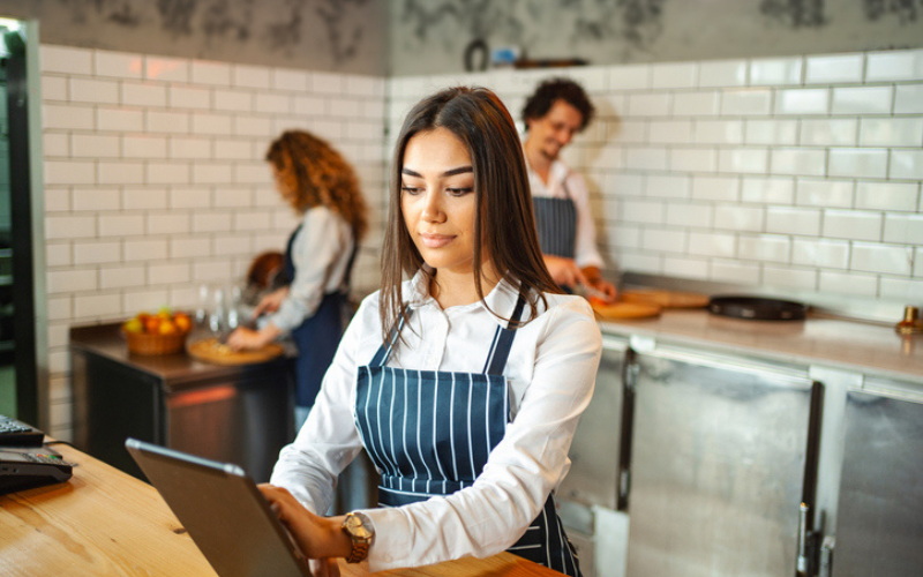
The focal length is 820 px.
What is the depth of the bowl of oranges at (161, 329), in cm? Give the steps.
Edge pixels: (124, 337), (192, 326)
Real size ≈ 28.6 cm
Apparent size = sqrt((192 - 124)^2 + (337 - 326)^2) = 69 px
Distance = focal length * real size / apparent size = 820 * 28.6 / 69 = 339.9 cm
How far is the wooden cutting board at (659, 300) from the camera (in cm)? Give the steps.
Edge pixels: (620, 295), (708, 303)
Real size ≈ 38.8 cm
Apparent size = sqrt((708 - 620)^2 + (303 - 295)^2) = 88 px
Distance = focal length * real size / apparent size = 820 * 38.8 / 88 = 361.5 cm
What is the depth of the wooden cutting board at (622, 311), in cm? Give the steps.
Edge pixels: (592, 309), (661, 311)
Real size ≈ 27.4 cm
Apparent size = sqrt((661 - 592)^2 + (311 - 309)^2) = 69 px
Distance = focal length * real size / apparent size = 820 * 27.4 / 69 = 325.6 cm
